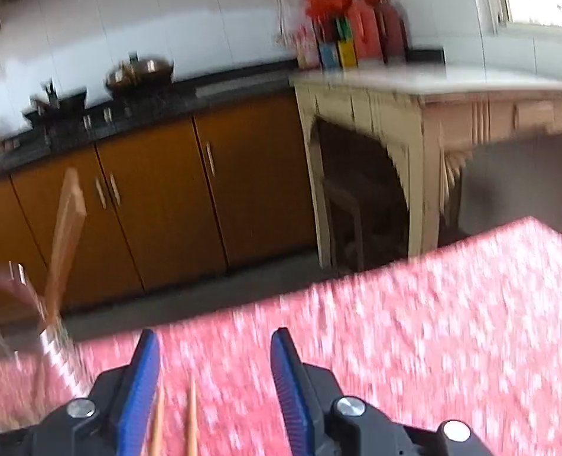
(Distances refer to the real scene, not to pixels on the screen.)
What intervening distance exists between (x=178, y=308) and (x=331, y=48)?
1404 millimetres

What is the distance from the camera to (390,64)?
1.58 meters

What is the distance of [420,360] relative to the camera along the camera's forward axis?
30.9cm

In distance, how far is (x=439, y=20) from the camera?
4.363 feet

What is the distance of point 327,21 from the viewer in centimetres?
162.0

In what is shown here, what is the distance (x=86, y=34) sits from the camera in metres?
1.40

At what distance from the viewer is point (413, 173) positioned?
2.277 feet

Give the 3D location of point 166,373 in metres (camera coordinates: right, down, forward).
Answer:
(-0.109, 0.143, 0.324)

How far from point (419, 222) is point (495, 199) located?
0.95 m

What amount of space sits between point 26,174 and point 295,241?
1127 millimetres

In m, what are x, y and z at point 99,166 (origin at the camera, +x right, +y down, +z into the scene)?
(-0.642, -0.232, 1.178)

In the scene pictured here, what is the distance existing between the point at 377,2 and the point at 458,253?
61.80 inches

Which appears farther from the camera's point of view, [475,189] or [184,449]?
[475,189]

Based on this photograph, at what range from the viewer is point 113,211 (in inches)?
49.74

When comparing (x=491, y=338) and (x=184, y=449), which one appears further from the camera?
(x=491, y=338)

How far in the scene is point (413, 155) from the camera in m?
0.67

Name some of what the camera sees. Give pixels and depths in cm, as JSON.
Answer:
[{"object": "red flowered tablecloth", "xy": [482, 338], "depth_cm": 31.7}]

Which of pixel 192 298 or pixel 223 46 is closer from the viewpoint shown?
pixel 192 298
